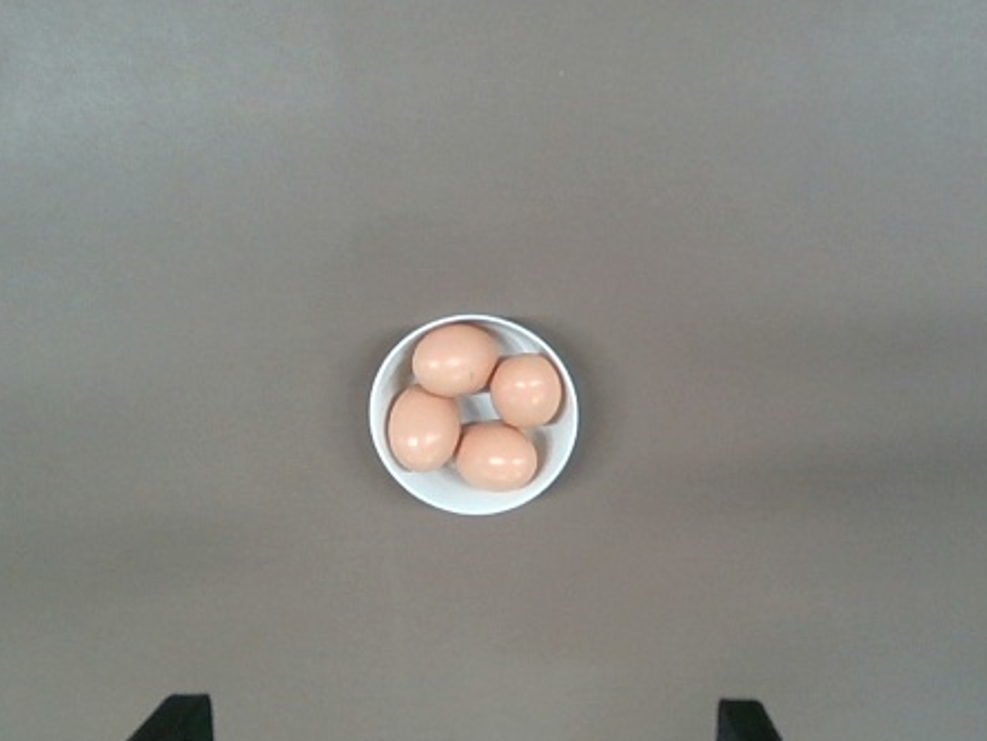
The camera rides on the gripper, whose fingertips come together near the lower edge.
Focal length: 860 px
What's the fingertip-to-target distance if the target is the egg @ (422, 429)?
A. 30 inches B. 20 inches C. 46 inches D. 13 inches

D.

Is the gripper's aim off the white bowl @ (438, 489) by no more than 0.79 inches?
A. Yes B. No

B.

